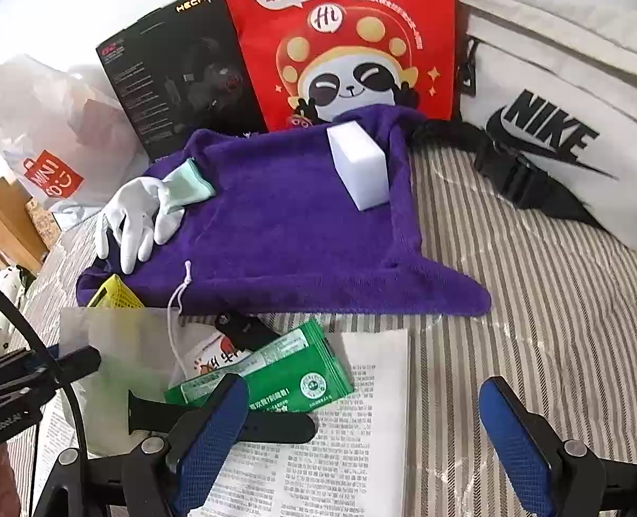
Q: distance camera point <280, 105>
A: That's 360 mm.
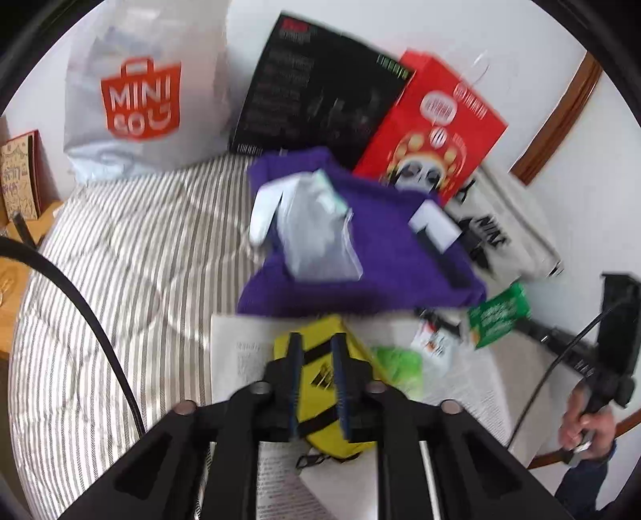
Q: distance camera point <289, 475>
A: That's 138 mm.
